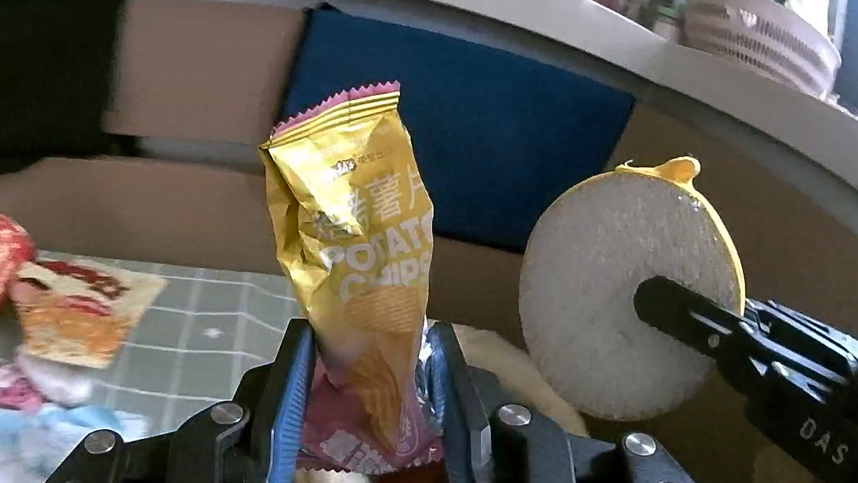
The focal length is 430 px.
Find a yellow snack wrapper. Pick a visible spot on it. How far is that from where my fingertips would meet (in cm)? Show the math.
Where the fingertips would meet: pixel (368, 329), depth ~ 13.1 cm
Yellow snack wrapper: pixel (345, 191), depth ~ 10.5 cm
Forward = object depth - fingertip depth = 10.5 - 13.1 = -2.6 cm
Right of the fingertips ~ -0.6 cm
Down from the fingertips ~ -4.1 cm
Distance = sqrt(forward**2 + right**2 + down**2) = sqrt((-2.6)**2 + (-0.6)**2 + (-4.1)**2) = 4.9 cm
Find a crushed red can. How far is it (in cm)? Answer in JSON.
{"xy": [3, 245], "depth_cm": 26.7}
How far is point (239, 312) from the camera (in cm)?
37.7
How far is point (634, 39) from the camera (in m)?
0.360
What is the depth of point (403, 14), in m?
0.356
